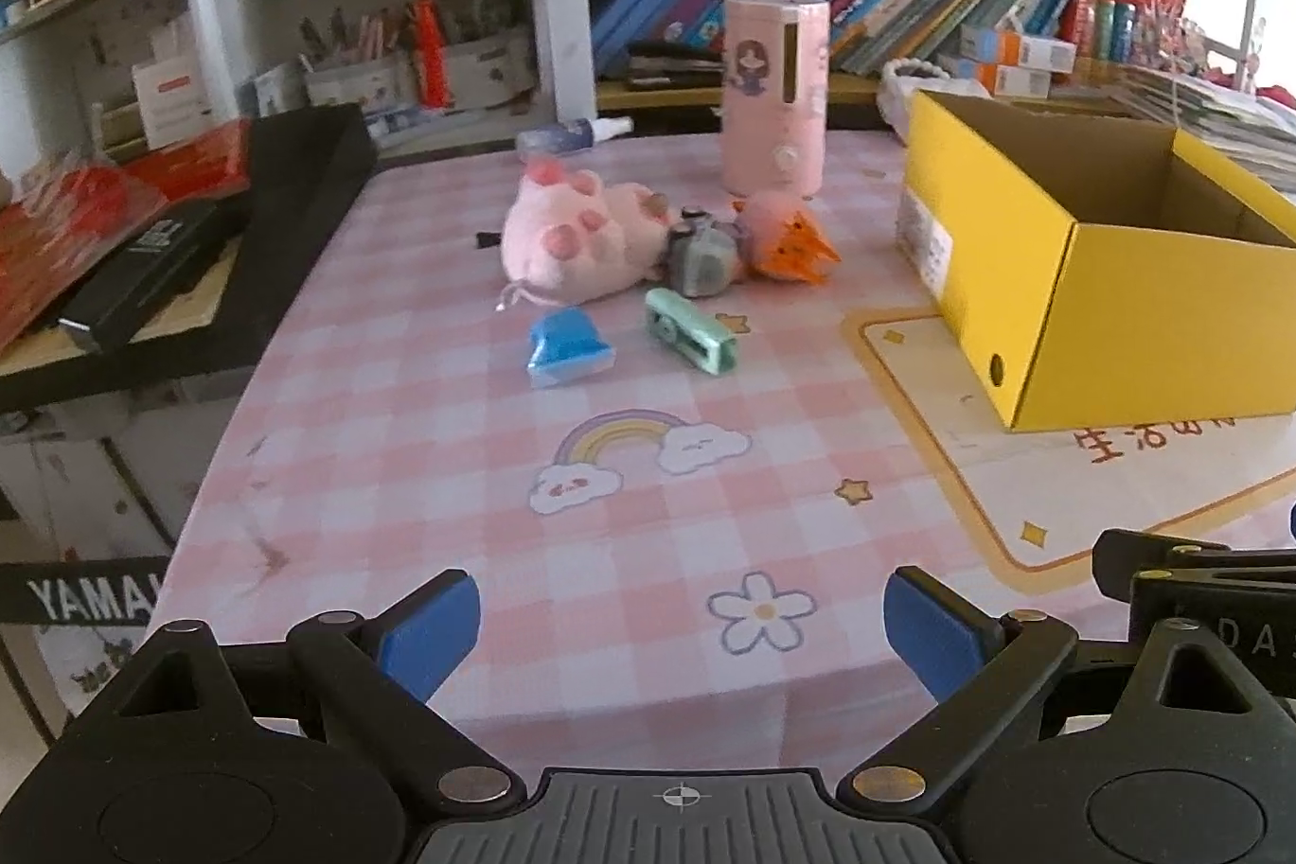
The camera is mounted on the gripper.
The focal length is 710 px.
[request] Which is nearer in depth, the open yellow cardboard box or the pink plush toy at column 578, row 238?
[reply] The open yellow cardboard box
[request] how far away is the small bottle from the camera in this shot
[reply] Approx. 64 cm
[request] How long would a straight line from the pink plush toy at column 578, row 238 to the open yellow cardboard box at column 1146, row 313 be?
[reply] Approx. 30 cm
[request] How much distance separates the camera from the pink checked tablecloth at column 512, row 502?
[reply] Approx. 31 cm
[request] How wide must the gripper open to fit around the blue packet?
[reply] Approx. 4 cm
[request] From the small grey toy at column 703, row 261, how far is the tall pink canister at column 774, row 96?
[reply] Approx. 18 cm
